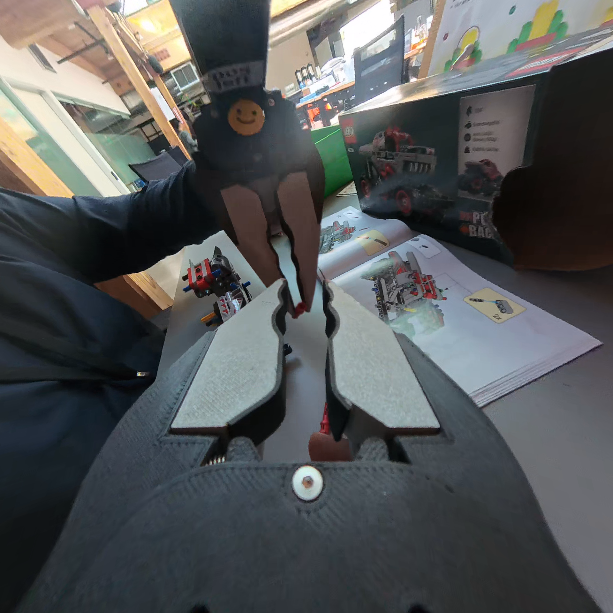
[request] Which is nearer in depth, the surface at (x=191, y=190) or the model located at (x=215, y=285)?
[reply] the model located at (x=215, y=285)
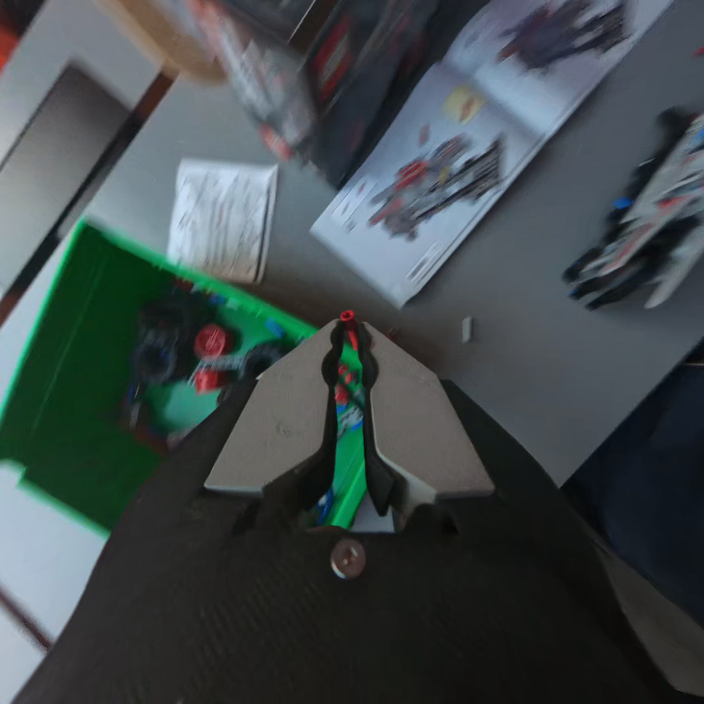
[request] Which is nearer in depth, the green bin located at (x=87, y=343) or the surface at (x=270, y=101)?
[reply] the surface at (x=270, y=101)
